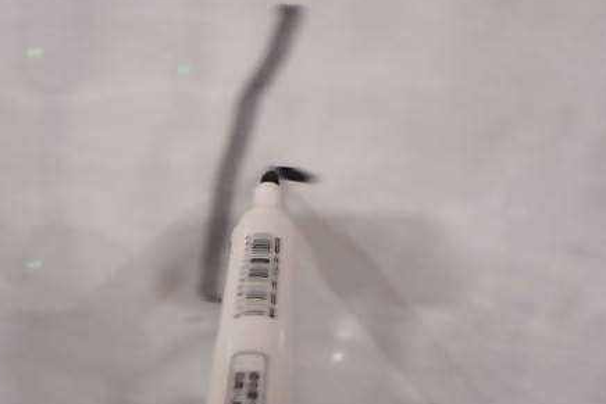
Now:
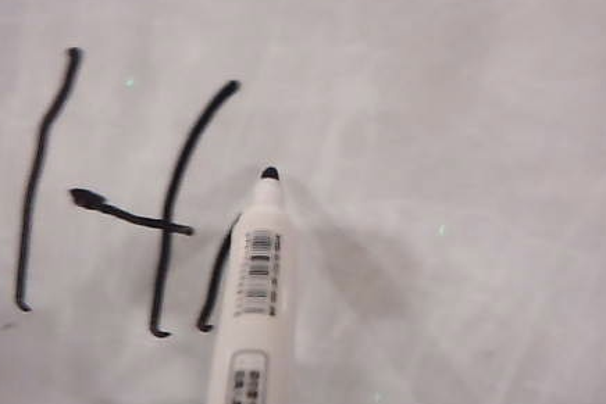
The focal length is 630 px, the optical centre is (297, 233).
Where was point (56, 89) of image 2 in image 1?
[268, 53]
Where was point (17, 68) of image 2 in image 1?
[225, 32]
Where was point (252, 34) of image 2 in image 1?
out of view
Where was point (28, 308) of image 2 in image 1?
[216, 299]
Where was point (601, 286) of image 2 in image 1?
out of view
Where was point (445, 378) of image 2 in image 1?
out of view
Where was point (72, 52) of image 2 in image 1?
[291, 9]
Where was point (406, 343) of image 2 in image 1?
out of view
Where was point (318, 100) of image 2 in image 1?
[585, 50]
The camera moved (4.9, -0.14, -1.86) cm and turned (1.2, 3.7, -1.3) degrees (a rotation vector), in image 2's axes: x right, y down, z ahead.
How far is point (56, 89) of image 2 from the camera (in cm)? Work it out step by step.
Match in image 1: (268, 53)
Lens distortion: small
Without the rotation = (268, 53) rotated by (-1.2, -3.7, 1.3) degrees = (231, 65)
Parallax in x = 231 - 56 = 175 px
Pixels from centre = 231 - 297 = -66 px
Depth = (focal length × move right - pixels from centre × move ahead) / parallax = (630 × 4.9 - (-66) × (-1.86)) / 175 = (3087 - 122.76) / 175 = 2964.24 / 175 = 16.9 cm
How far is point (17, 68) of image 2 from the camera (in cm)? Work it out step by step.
Match in image 1: (225, 32)
Lens distortion: small
Without the rotation = (225, 32) rotated by (-1.2, -3.7, 1.3) degrees = (188, 43)
Parallax in x = 188 - 17 = 171 px
Pixels from centre = 188 - 297 = -109 px
Depth = (focal length × move right - pixels from centre × move ahead) / parallax = (630 × 4.9 - (-109) × (-1.86)) / 171 = (3087 - 202.74) / 171 = 2884.26 / 171 = 16.9 cm
